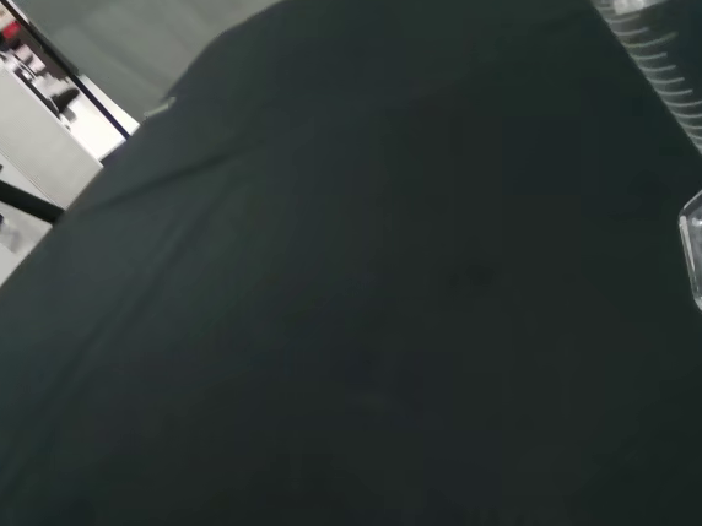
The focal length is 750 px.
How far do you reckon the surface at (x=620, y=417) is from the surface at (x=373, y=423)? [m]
Around 0.093 m.
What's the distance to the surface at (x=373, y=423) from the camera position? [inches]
Roughly 11.2 in.
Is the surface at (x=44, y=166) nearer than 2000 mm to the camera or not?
nope
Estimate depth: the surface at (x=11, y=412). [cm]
It's 46.9 cm away.
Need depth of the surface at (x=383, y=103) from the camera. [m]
The camera is 0.491 m from the surface at (x=383, y=103).
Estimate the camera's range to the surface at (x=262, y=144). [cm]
Its depth is about 56.3 cm.
